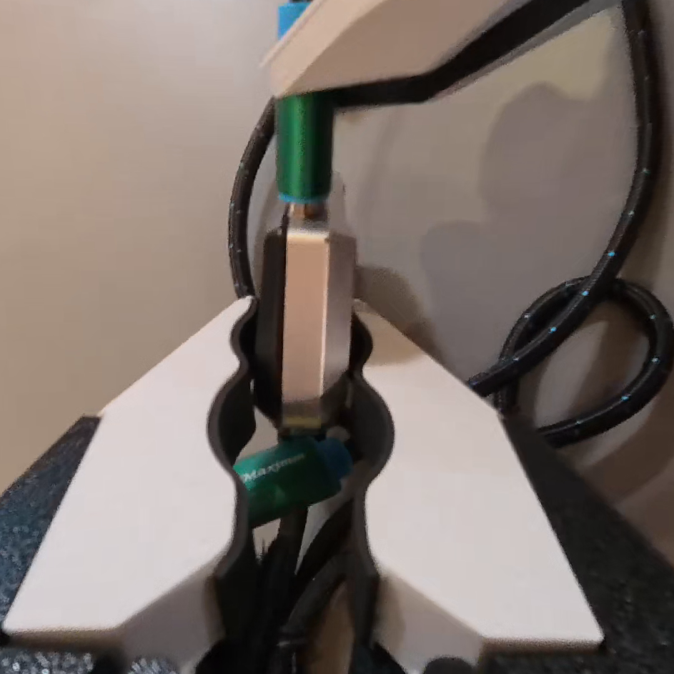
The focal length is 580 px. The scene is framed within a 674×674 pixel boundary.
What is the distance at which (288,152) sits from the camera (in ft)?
0.345

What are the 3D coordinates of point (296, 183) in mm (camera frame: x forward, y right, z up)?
(106, -8, 28)

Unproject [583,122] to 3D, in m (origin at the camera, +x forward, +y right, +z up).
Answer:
(0.186, 0.074, 0.065)

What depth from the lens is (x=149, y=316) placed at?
21.5 cm

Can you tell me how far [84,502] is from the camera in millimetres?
75

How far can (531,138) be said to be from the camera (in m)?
0.189

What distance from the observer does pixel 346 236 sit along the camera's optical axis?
105 mm

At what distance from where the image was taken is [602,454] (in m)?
0.170

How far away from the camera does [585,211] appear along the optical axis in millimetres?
182

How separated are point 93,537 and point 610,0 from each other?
130 mm

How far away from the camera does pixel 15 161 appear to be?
0.798 ft

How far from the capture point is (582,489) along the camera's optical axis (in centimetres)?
8.4

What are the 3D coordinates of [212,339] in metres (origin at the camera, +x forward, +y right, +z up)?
(0.113, -0.025, -0.001)
